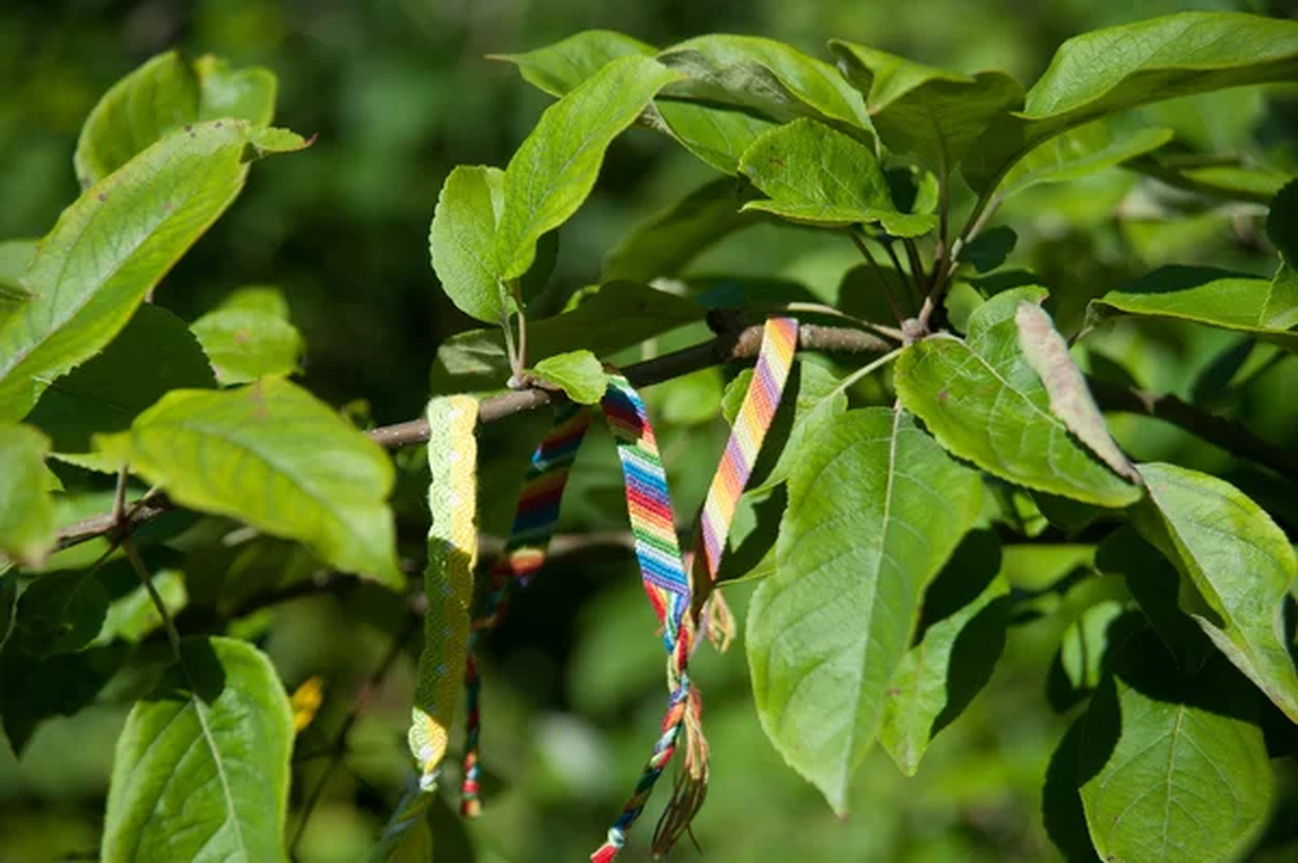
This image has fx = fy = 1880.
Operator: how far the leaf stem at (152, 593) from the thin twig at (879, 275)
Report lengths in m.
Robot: About 0.186 meters, straight-line.
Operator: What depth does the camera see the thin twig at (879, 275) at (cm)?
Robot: It's 45.4 centimeters away.
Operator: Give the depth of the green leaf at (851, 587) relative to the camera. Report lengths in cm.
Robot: Its depth is about 37.4 centimeters.
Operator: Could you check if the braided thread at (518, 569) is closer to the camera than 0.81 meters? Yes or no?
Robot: yes
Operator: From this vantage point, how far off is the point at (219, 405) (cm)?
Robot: Its depth is about 35.9 centimeters.
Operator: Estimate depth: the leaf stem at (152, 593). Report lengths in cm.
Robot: Maybe 43.0 centimeters.
